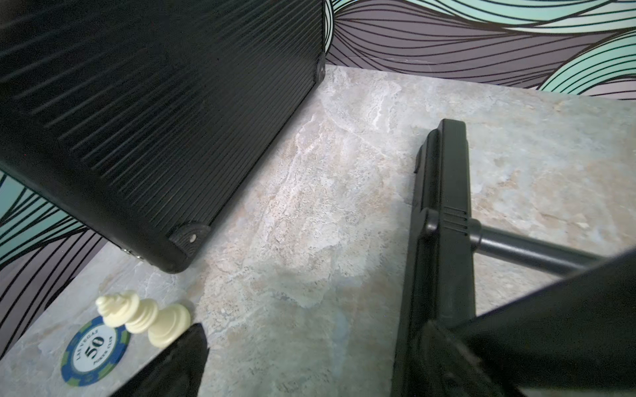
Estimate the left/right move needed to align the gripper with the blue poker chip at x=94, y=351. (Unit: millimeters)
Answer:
154 mm to the left
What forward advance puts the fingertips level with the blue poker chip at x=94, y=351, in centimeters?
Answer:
3.3 cm
